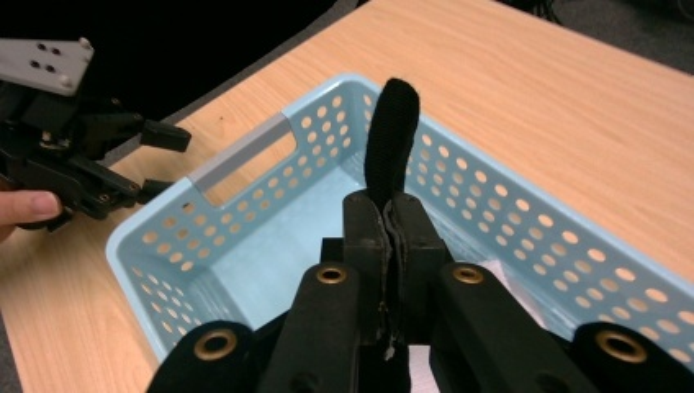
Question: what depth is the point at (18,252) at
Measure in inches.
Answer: 12.7 inches.

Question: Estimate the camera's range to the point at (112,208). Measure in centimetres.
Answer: 25.5 centimetres.

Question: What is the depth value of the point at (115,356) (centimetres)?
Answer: 26.3 centimetres.

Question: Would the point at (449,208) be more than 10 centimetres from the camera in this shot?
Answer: Yes.

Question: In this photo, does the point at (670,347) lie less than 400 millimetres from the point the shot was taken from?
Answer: Yes.

